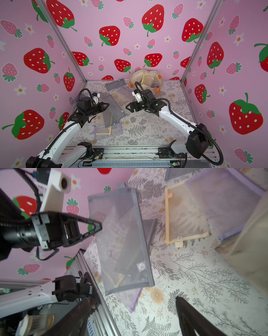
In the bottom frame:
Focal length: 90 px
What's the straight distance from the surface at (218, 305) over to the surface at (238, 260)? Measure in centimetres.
10.6 cm
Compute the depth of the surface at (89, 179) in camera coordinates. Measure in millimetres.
515 mm
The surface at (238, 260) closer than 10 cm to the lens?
no
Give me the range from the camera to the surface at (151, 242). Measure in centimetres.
35.8 cm
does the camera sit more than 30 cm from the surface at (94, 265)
yes
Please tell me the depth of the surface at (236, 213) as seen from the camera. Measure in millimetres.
241 mm
